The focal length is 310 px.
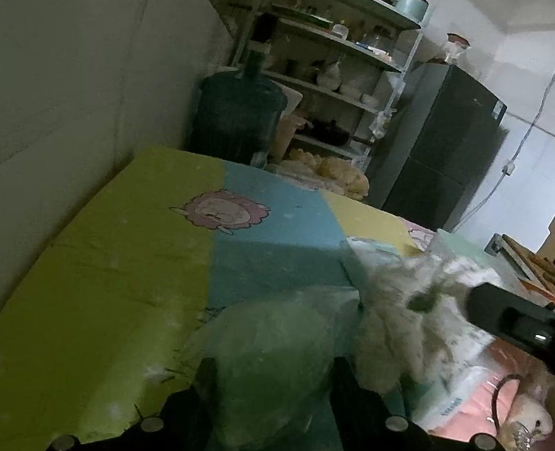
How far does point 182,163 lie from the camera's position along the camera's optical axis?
35.1 cm

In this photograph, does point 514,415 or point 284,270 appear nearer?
point 514,415

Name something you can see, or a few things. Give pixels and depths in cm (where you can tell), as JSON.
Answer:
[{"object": "crumpled green plastic bag", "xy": [269, 351], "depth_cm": 10.0}, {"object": "white wall", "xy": [4, 136]}, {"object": "colourful play mat", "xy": [78, 286], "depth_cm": 15.2}]

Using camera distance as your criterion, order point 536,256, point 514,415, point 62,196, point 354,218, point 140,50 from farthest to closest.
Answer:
point 536,256, point 354,218, point 140,50, point 62,196, point 514,415

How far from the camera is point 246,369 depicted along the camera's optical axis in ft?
0.313

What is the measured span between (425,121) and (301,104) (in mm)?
839

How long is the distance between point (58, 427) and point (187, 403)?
0.071 m

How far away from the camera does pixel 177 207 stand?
26.1 centimetres

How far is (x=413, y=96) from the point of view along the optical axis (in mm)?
1886

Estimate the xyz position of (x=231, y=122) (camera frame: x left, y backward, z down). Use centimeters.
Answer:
(13.4, -86.5, -30.7)

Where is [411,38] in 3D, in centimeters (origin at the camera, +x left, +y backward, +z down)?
(-86.9, -163.4, -130.1)

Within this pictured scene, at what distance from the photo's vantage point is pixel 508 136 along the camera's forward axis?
176.5 cm

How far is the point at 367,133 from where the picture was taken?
1.982 m

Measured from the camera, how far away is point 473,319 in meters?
0.107

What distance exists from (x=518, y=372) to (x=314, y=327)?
0.162 metres

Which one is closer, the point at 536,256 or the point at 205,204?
the point at 205,204

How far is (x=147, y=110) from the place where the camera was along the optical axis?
1.264 feet

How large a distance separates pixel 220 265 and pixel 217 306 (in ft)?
0.131
